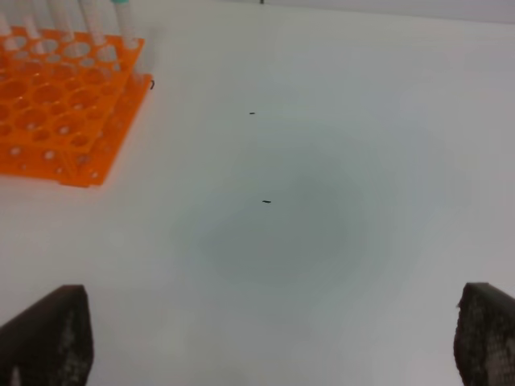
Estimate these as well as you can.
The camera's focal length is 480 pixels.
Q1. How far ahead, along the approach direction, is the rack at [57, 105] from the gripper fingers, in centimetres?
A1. Still 38.9 cm.

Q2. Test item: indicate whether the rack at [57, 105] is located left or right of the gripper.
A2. Left, that's it.

